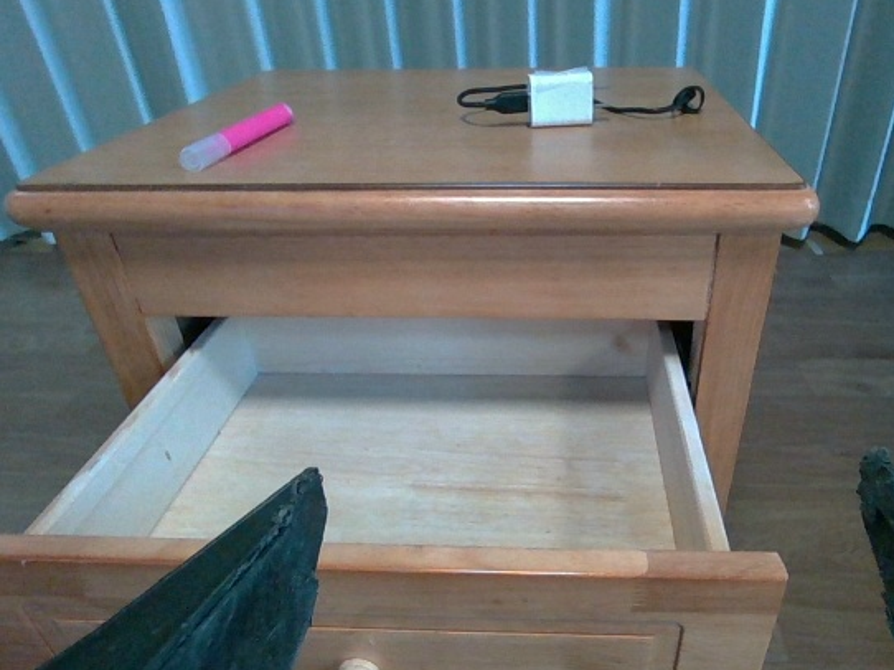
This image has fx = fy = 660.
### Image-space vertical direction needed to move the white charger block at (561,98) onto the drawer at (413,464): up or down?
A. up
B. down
B.

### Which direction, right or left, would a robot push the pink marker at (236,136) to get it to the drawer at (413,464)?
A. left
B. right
B.

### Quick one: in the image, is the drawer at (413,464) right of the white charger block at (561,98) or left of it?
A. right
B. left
B.

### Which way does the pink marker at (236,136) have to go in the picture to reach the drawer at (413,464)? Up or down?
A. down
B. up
A.

